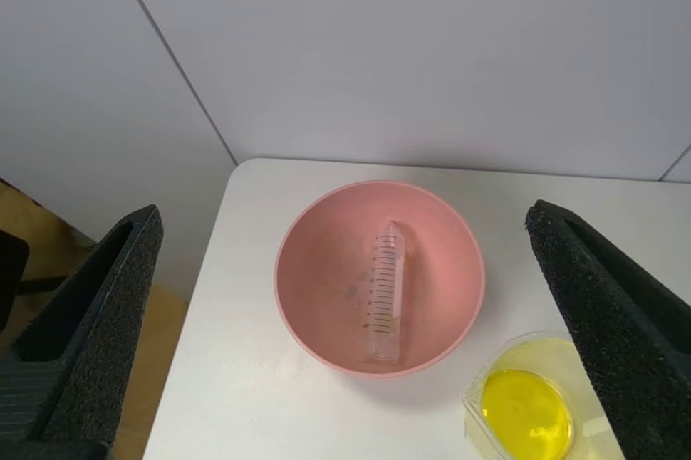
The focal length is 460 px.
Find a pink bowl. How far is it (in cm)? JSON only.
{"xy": [323, 264], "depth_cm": 39.2}
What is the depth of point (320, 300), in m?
0.39
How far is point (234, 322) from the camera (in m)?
0.42
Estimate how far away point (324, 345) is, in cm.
35.0
